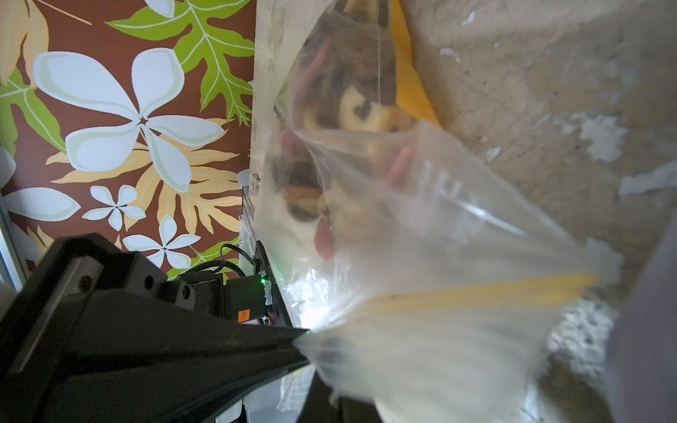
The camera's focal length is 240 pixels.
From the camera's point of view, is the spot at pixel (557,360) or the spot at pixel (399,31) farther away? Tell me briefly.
The spot at pixel (399,31).
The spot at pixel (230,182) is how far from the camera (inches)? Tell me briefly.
Roughly 22.9 inches from the viewpoint.
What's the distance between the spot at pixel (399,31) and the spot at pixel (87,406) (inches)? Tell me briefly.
approx 6.9 inches
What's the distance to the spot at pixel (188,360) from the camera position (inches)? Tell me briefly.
Close to 3.2 inches.
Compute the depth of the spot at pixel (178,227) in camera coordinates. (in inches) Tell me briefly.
About 22.3 inches.
